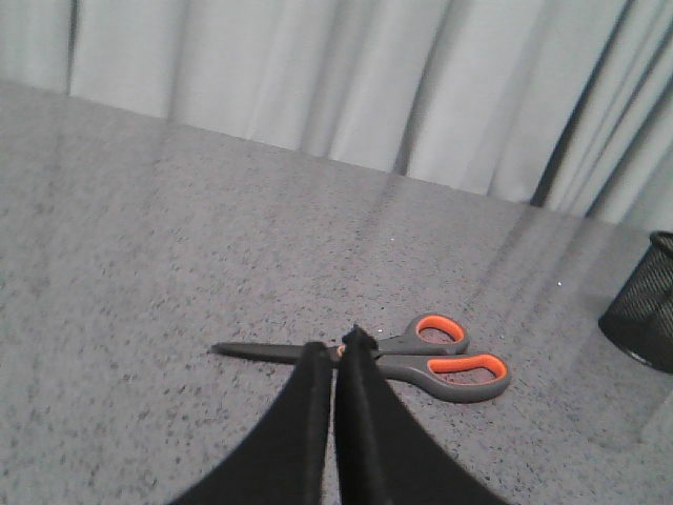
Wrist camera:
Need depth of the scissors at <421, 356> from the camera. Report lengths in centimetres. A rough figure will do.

About 35 centimetres.

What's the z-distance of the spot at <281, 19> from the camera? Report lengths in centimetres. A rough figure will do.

55 centimetres.

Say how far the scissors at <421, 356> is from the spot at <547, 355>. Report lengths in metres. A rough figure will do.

About 0.13 metres, straight-line.

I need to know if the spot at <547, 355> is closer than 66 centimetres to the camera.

Yes.

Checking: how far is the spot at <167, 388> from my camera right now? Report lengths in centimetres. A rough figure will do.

It's about 27 centimetres away.

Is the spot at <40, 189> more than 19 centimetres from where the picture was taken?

Yes.

